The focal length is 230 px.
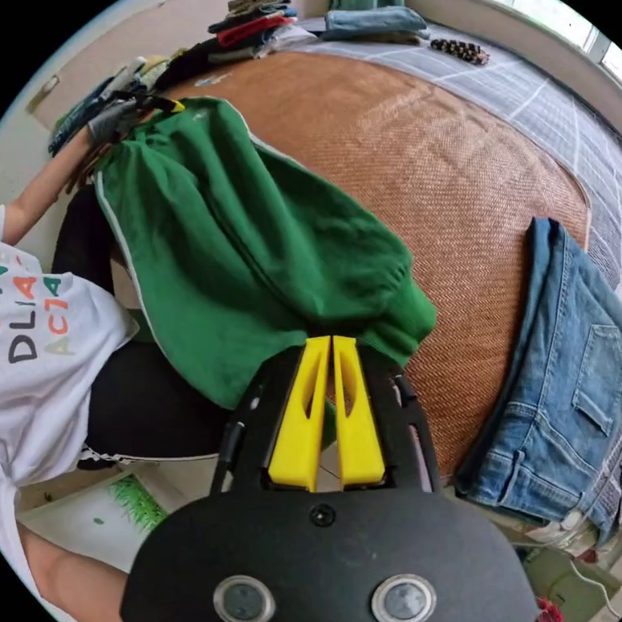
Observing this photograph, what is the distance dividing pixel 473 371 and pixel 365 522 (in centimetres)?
24.9

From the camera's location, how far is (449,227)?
0.26 meters

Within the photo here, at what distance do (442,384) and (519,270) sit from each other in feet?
0.67

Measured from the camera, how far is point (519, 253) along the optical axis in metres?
0.23

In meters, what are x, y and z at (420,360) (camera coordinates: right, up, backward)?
(0.120, -0.053, -0.224)

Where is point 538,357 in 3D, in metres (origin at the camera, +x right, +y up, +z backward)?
(0.259, -0.043, -0.167)

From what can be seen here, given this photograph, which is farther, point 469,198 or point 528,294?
point 469,198

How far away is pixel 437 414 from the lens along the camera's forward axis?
211mm

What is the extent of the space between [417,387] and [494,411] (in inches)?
4.16

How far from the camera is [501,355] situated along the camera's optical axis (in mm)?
209

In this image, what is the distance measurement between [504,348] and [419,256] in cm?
16.1

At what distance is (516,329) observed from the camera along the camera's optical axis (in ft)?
0.69

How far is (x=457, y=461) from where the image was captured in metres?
0.19

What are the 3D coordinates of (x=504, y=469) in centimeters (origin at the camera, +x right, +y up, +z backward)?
(19.3, -15.5, -13.2)

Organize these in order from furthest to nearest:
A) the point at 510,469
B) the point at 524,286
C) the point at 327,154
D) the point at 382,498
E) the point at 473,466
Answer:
the point at 327,154
the point at 524,286
the point at 473,466
the point at 510,469
the point at 382,498

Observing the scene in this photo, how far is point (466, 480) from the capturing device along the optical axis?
16.6 cm

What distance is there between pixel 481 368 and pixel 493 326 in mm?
58

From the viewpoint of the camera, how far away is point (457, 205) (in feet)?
0.87

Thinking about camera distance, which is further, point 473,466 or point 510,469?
point 473,466

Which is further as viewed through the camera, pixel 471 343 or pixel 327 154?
pixel 327 154

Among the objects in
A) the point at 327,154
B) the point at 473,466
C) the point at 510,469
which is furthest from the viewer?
the point at 327,154

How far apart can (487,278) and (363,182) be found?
0.21m

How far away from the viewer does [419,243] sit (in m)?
0.26
